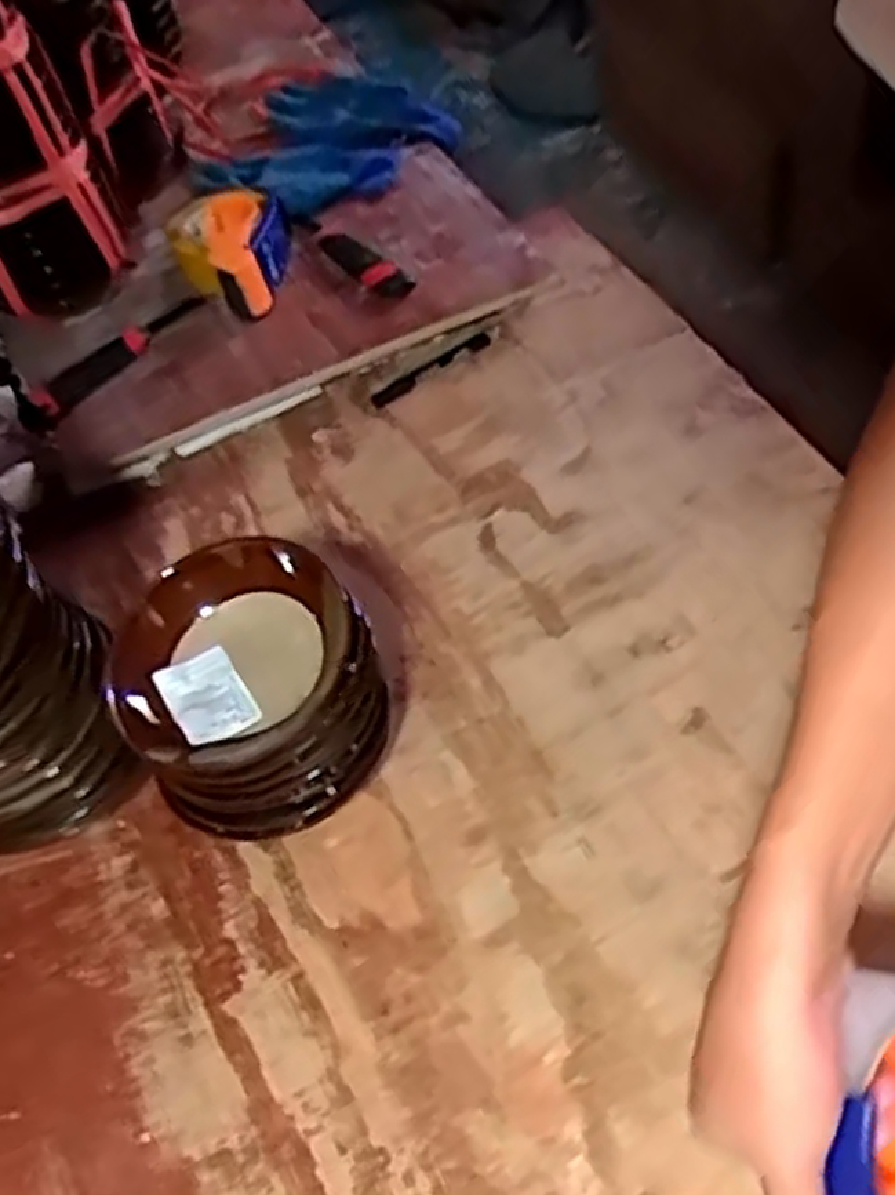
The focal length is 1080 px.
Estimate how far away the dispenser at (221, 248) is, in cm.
108.6
